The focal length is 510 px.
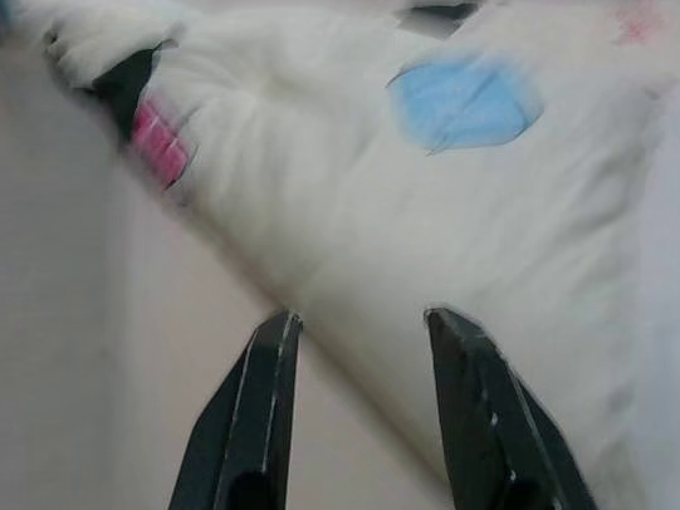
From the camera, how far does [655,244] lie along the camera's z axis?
22.6 centimetres

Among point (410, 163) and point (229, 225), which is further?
point (229, 225)

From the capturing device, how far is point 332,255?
0.237 m

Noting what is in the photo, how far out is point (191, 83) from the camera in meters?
0.351

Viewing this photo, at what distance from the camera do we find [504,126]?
27.8 cm

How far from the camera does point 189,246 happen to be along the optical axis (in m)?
0.342

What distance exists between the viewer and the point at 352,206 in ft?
0.802

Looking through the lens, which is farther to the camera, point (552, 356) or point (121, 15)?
point (121, 15)

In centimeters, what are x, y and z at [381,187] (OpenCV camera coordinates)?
(2.0, -3.2, 24.8)

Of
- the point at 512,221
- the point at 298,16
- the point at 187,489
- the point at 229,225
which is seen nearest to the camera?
the point at 187,489

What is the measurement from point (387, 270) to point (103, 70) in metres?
0.313

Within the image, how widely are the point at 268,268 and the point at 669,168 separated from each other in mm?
212

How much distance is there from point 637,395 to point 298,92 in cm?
23.1

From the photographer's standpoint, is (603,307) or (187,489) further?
(603,307)

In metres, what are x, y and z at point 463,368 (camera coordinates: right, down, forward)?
(0.021, 0.020, 0.091)

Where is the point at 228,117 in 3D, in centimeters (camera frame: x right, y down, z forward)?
(-7.0, -8.6, 32.0)

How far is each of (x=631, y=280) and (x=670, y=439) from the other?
0.062 meters

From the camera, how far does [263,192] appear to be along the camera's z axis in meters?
0.275

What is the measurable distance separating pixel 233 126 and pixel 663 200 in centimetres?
23.4

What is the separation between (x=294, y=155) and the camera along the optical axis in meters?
0.275

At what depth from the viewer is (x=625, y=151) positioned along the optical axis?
269mm

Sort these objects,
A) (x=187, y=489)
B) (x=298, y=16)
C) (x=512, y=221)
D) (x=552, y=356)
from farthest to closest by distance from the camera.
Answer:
(x=298, y=16) > (x=512, y=221) > (x=552, y=356) > (x=187, y=489)

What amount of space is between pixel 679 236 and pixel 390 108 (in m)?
0.154
